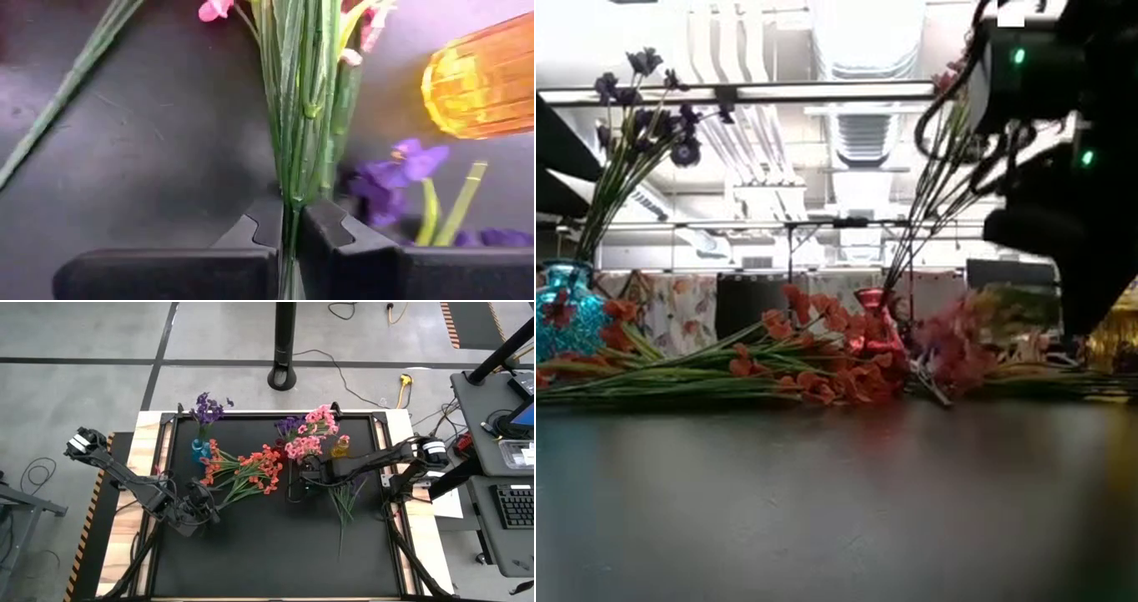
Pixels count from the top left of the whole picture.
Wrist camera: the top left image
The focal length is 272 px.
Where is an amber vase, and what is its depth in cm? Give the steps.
Location: (483, 79)
Edge pixels: (477, 31), (477, 138)
Apparent size = 138 - 31 = 107 px
Real size: about 6.3 cm
Distance from the camera = focal length * real size / apparent size = 272 * 6.3 / 107 = 16.0 cm
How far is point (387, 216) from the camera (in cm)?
15.6
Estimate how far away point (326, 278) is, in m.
0.063
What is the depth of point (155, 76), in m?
0.158
